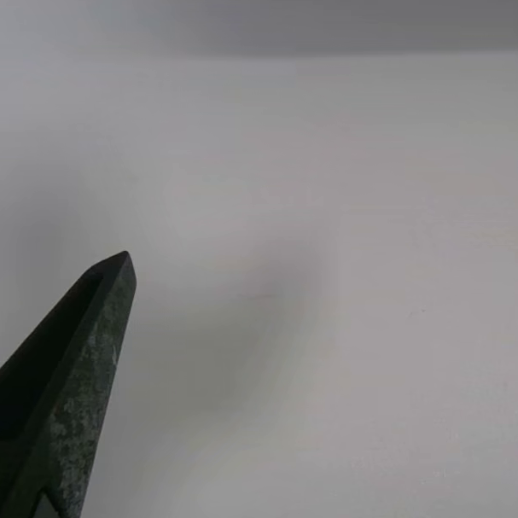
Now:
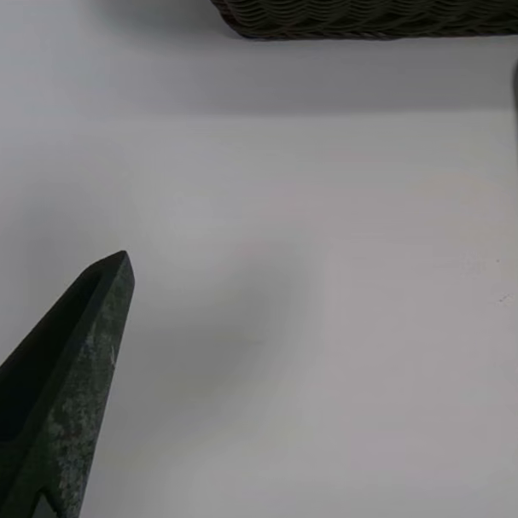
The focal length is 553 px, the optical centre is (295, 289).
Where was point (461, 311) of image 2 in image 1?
[489, 270]
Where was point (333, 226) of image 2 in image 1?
[346, 183]
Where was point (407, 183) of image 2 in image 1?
[425, 135]
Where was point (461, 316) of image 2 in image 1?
[489, 274]
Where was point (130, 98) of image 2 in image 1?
[121, 54]
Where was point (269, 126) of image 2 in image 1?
[272, 78]
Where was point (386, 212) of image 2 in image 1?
[403, 166]
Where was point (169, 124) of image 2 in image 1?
[163, 80]
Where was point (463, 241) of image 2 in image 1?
[488, 195]
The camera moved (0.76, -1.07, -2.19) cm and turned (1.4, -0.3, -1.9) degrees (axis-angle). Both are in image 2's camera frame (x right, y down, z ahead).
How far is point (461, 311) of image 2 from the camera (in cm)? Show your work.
Match in image 1: (489, 270)
Lens distortion: small
Without the rotation = (489, 270) rotated by (-1.4, 0.3, 1.9) degrees = (492, 290)
Parallax in x = 492 - 461 = 31 px
Pixels from centre = 492 - 295 = 197 px
Depth = (focal length × move right - pixels from centre × move ahead) / parallax = (553 × 0.76 - 197 × (-2.19)) / 31 = (420.28 - (-431.43)) / 31 = 851.71 / 31 = 27.5 cm
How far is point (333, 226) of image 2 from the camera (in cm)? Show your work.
Match in image 1: (346, 183)
Lens distortion: small
Without the rotation = (346, 183) rotated by (-1.4, 0.3, 1.9) degrees = (352, 199)
Parallax in y = 199 - 226 = -27 px
Pixels from centre = 199 - 289 = -90 px
Depth = (focal length × move down - pixels from centre × move ahead) / parallax = (553 × (-1.07) - (-90) × (-2.19)) / (-27) = (-591.71 - 197.1) / (-27) = -788.81 / (-27) = 29.2 cm
